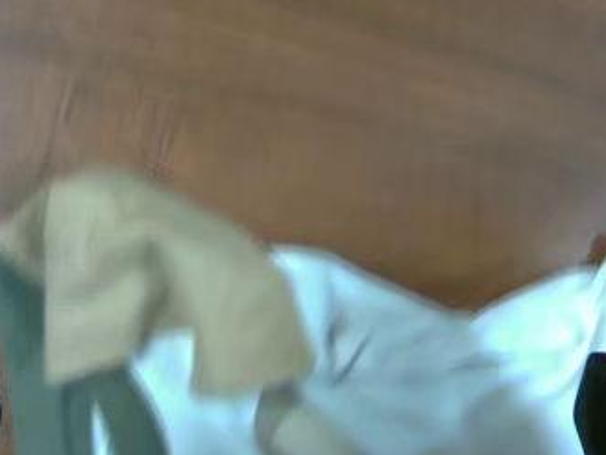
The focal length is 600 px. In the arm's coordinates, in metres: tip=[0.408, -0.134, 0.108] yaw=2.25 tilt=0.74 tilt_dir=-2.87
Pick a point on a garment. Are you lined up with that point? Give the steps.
Garment: pixel (422, 417)
Where the gripper would land if lowered straight down: (172, 337)
Gap right in the picture ≈ 0.098 m
Gap up in the picture ≈ -0.030 m
Picture right, in the arm's axes = (cos(yaw), sin(yaw)) = (cos(2.25), sin(2.25)) = (-0.628, 0.778)
Picture up, in the arm's axes = (-sin(yaw), cos(yaw)) = (-0.778, -0.628)
Move = gap right × picture right + gap up × picture up = 0.098 × (-0.628, 0.778) + (-0.030) × (-0.778, -0.628) = (-0.038, 0.095) m
New position = tip + move = (0.408, -0.134) + (-0.038, 0.095) = (0.370, -0.039) m
Length of the move = √((-0.038)² + 0.095²) = 0.102 m
Lined up (within 0.02 m)? 0.102 ≥ 0.02, so no
